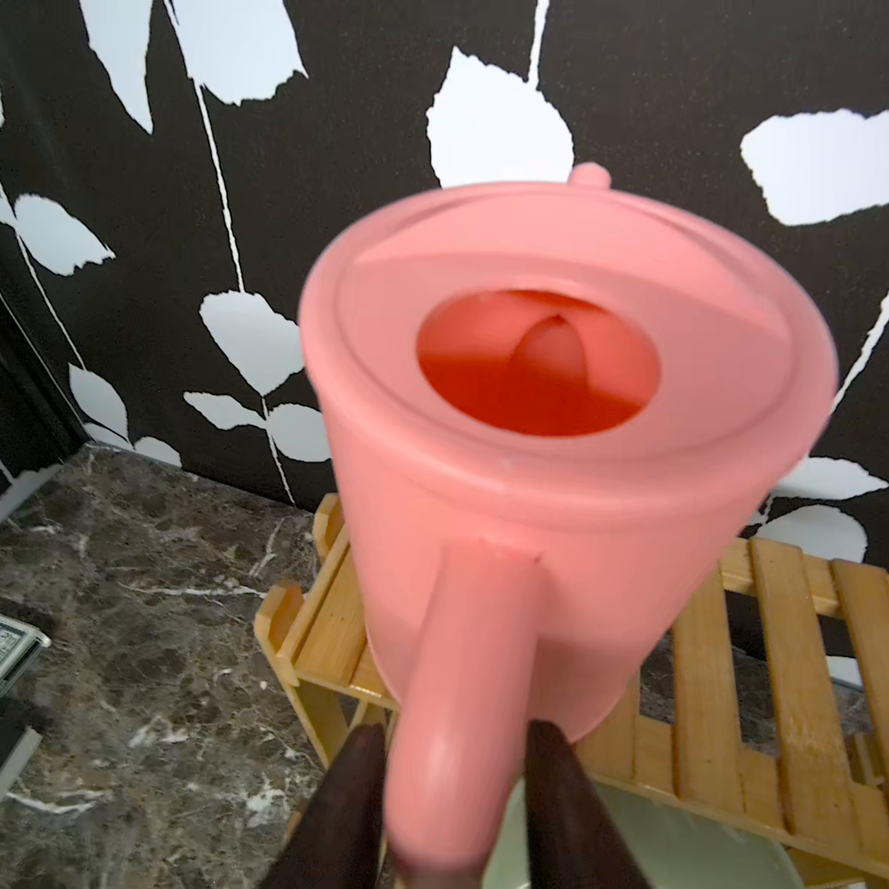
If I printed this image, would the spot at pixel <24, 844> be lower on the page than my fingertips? yes
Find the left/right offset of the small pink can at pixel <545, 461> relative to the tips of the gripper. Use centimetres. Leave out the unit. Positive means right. +1.3
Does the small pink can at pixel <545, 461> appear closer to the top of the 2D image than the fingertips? yes
